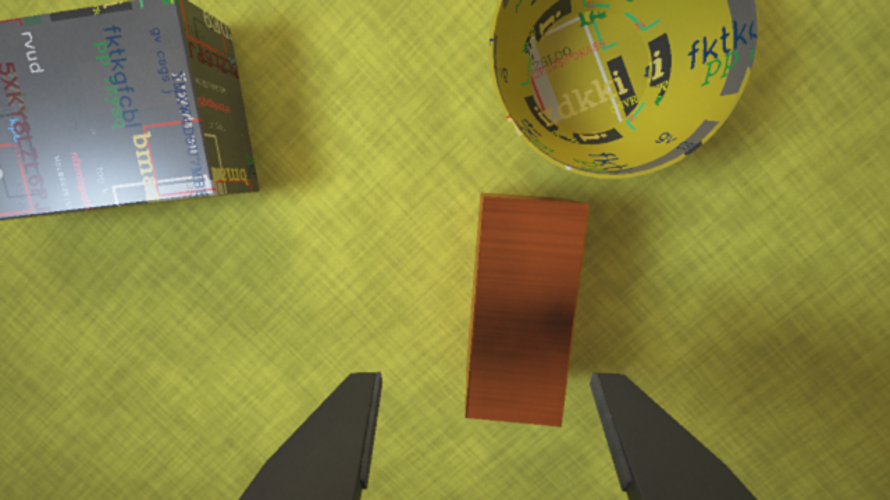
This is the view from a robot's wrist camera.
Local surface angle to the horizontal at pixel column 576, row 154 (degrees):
62 deg
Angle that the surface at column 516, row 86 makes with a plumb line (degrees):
32 deg
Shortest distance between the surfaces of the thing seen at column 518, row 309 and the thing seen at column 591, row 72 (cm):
0.9 cm
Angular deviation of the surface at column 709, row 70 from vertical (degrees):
24 deg
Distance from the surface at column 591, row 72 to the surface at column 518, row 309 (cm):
9.9 cm
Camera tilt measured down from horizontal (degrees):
80 deg
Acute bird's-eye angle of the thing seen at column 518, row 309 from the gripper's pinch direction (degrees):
86 deg
